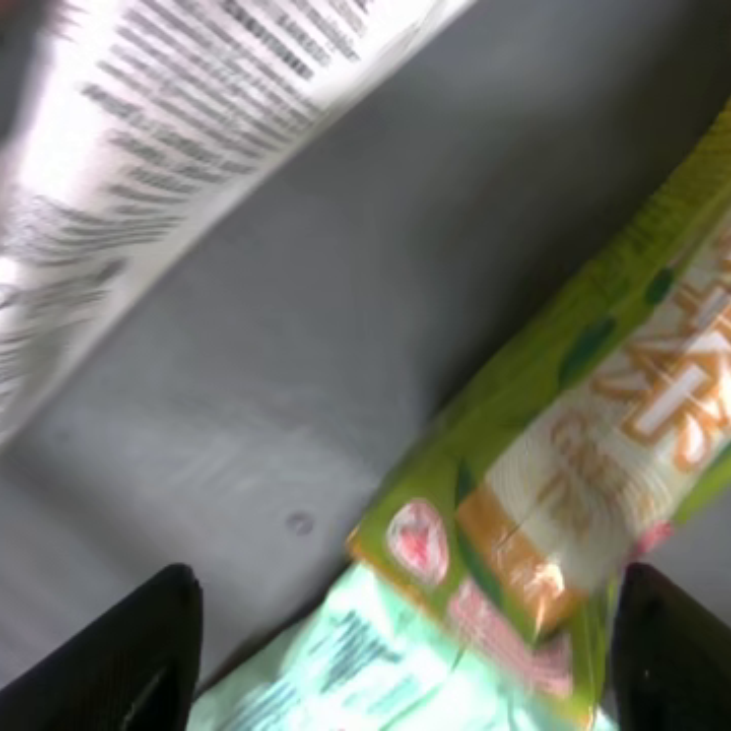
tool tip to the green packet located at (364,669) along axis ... 0.043 metres
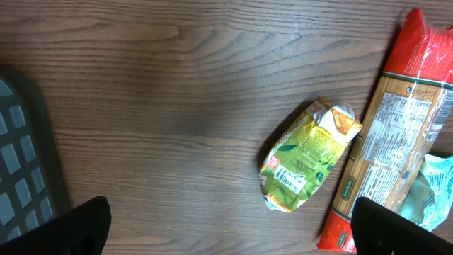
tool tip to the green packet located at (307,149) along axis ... 0.139 metres
